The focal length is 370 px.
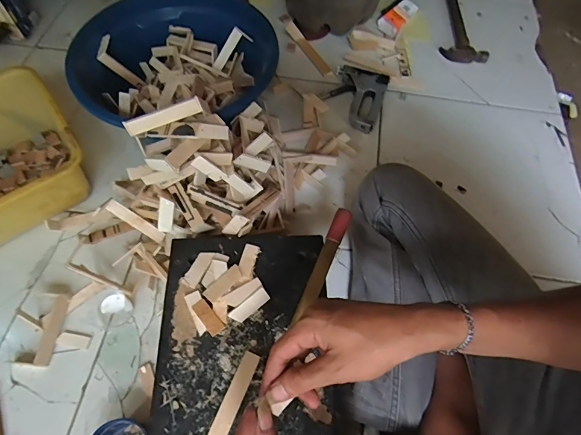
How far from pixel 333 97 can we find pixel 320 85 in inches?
1.82

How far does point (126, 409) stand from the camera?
51.9 cm

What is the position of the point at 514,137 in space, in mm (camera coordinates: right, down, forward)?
(473, -169, 769)

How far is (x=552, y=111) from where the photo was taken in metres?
0.778

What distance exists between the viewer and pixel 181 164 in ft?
1.567

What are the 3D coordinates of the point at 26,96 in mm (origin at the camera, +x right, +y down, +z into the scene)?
(-460, -211, 666)

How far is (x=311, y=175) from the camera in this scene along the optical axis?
68.2cm

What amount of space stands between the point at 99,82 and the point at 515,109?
83.1 centimetres

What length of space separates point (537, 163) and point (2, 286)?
99.5 centimetres

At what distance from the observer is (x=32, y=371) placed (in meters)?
0.541

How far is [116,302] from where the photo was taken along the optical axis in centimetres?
57.8

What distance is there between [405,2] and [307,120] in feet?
1.465

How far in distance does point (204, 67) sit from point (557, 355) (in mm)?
713

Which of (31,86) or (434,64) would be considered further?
(434,64)

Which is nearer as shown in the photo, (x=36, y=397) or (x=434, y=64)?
(x=36, y=397)

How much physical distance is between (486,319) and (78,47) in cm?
74.1

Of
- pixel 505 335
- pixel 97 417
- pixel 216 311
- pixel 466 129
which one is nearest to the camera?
pixel 505 335

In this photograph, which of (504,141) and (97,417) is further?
(504,141)

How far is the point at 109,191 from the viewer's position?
0.670m

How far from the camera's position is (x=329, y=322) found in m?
0.298

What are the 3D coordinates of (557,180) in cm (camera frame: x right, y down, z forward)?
(52.7, -7.2, 71.3)

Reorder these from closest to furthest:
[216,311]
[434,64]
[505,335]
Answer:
[505,335] → [216,311] → [434,64]

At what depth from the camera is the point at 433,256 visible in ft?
1.616
